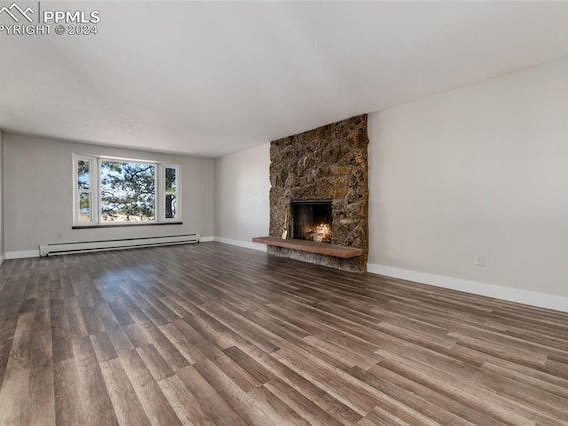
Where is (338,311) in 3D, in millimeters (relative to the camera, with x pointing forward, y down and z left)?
(2705, 967, -541)

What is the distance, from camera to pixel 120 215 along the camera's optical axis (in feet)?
22.9

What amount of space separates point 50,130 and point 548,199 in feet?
24.8

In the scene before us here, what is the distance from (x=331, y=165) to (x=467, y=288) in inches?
105

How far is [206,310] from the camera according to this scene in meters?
2.78

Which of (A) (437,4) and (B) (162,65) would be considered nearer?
(A) (437,4)

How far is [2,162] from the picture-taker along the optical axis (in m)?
5.46

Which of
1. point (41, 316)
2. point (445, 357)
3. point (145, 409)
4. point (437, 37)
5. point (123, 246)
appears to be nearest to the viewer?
point (145, 409)

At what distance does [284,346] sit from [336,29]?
2488 millimetres

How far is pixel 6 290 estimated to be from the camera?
351 centimetres

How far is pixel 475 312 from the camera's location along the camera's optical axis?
8.58ft

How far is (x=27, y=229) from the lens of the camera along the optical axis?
5791mm

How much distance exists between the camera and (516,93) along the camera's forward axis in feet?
9.42

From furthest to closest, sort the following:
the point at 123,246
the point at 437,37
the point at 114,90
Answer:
the point at 123,246
the point at 114,90
the point at 437,37

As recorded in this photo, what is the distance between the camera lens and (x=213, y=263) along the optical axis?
503 cm

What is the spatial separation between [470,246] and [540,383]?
1.90 meters

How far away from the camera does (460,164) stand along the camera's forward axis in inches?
130

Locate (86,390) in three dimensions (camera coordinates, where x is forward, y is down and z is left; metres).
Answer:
(1.59, 0.99, 1.09)

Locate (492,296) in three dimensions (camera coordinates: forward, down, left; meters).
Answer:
(3.02, 0.94, -2.35)

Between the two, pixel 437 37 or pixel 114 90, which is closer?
pixel 437 37

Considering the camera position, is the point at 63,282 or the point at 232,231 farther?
the point at 232,231

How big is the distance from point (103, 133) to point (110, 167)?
5.56ft

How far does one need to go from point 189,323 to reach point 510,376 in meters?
2.36
